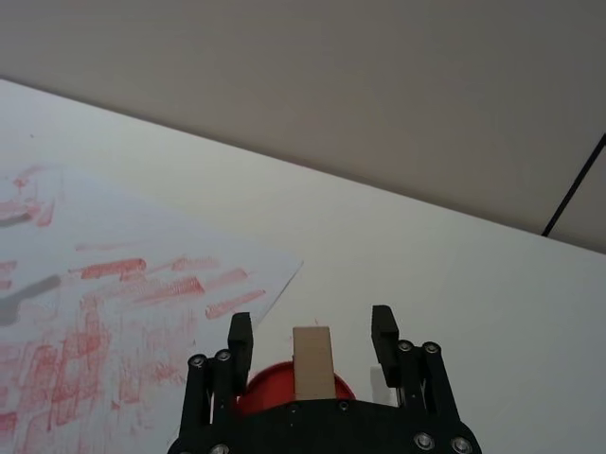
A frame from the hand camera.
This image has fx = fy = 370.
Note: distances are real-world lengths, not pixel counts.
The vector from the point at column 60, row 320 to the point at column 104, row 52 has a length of 0.319 m.
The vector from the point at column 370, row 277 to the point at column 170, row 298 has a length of 0.142 m.
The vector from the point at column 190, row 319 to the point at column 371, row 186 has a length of 0.209 m.
